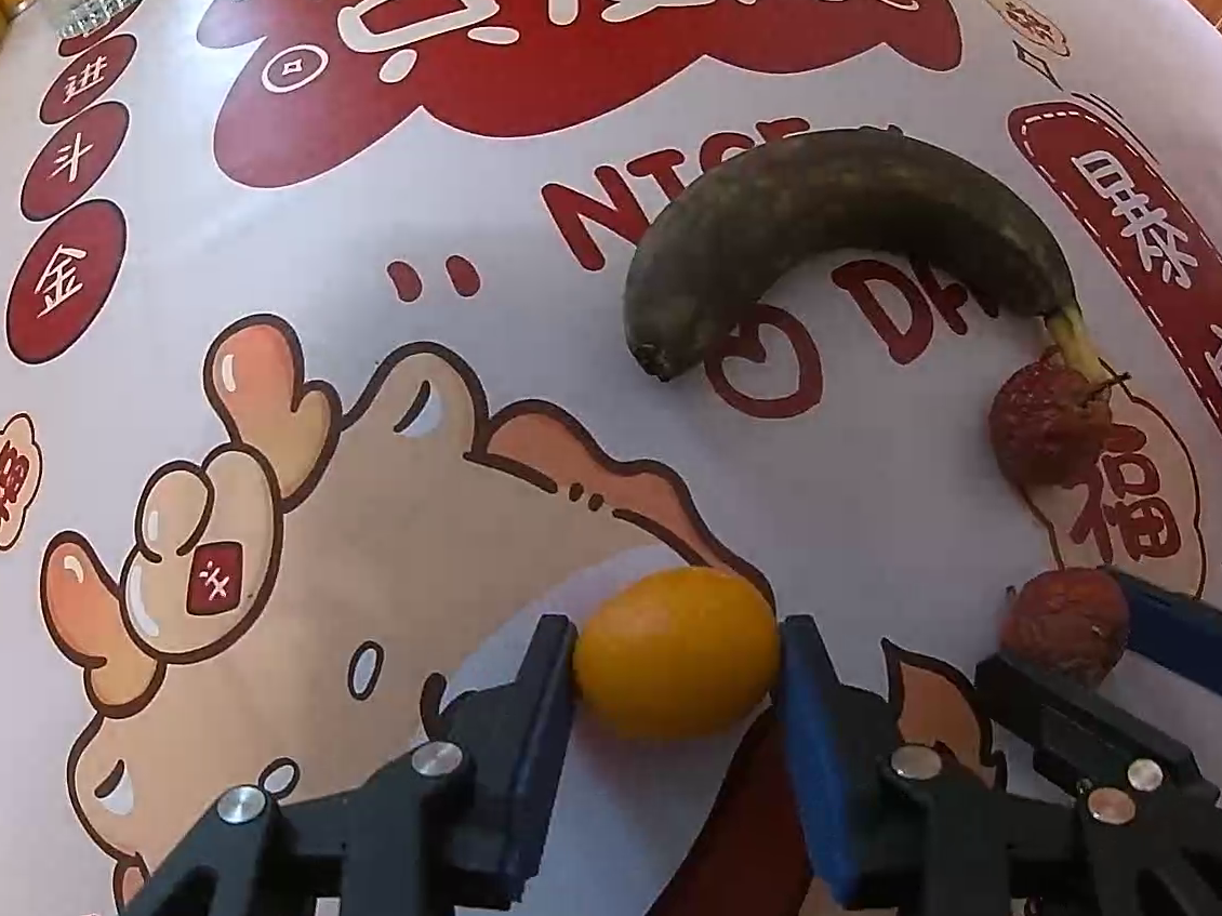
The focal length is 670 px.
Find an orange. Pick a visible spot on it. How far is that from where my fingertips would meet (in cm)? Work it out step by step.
Where the fingertips would meet: at (664, 641), depth ~ 13.1 cm
Orange: at (678, 654), depth ~ 10.4 cm
Forward = object depth - fingertip depth = 10.4 - 13.1 = -2.7 cm
Right of the fingertips ~ 0.2 cm
Down from the fingertips ~ -0.5 cm
Total distance = sqrt(forward**2 + right**2 + down**2) = sqrt((-2.7)**2 + 0.2**2 + (-0.5)**2) = 2.8 cm
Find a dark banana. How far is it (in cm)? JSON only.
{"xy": [792, 201], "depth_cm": 14.2}
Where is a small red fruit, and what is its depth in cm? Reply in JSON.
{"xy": [1068, 621], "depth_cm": 11.7}
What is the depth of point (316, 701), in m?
0.12
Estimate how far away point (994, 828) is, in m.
0.06
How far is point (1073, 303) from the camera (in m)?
0.16
